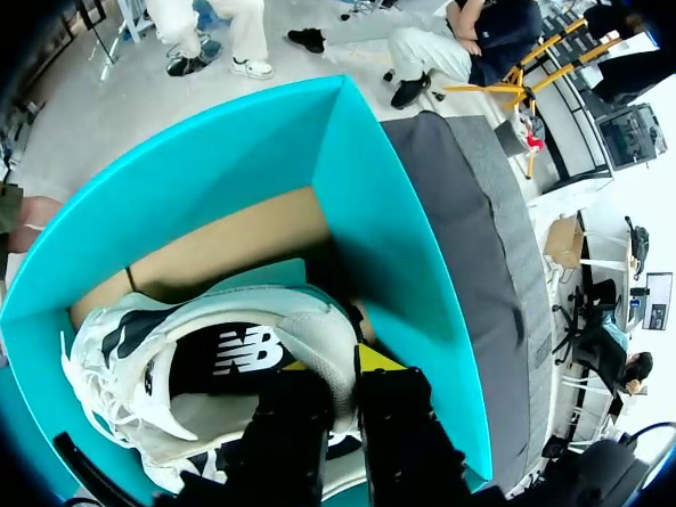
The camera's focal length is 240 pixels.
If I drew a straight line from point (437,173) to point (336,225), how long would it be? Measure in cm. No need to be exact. 15
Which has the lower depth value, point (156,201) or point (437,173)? point (156,201)
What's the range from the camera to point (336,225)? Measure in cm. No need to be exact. 20
